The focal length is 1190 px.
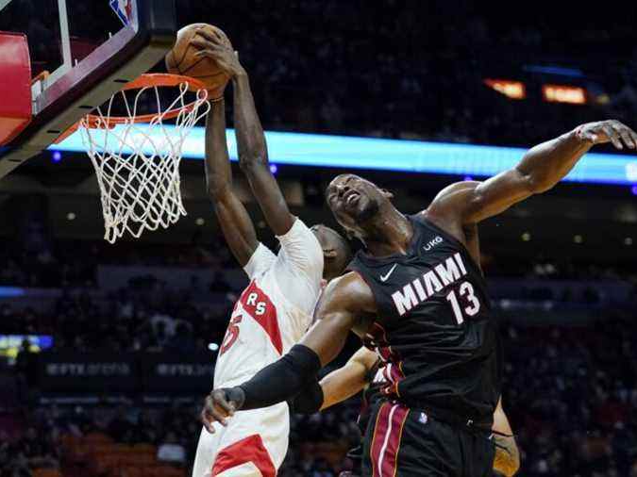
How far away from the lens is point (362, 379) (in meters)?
5.29

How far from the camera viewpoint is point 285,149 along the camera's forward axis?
63.0ft

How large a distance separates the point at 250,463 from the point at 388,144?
51.7 ft

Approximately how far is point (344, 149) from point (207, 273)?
3.15 metres

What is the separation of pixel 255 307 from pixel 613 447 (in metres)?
13.5

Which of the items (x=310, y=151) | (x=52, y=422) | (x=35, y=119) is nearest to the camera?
(x=35, y=119)

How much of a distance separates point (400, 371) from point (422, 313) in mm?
227

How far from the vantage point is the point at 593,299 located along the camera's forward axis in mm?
23063

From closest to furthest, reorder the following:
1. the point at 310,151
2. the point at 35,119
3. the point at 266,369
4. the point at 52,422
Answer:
the point at 266,369
the point at 35,119
the point at 52,422
the point at 310,151

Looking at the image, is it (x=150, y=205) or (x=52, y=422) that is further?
(x=52, y=422)

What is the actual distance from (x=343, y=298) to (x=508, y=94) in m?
19.6

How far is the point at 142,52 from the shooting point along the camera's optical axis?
417cm

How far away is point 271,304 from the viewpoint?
4.82 metres

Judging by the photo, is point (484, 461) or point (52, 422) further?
point (52, 422)

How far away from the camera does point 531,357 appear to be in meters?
19.5

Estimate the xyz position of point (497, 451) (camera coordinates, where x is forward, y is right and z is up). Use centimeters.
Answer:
(517, 78, -92)

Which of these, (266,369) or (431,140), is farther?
(431,140)

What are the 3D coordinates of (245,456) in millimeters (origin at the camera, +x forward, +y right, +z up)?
(4537, -277, -832)

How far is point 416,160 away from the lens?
20260 mm

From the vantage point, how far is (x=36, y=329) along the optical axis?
16305 millimetres

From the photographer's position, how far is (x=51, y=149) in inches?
665

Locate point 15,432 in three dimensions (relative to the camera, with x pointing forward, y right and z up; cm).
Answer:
(1395, -355, -227)

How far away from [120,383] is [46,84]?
440 inches
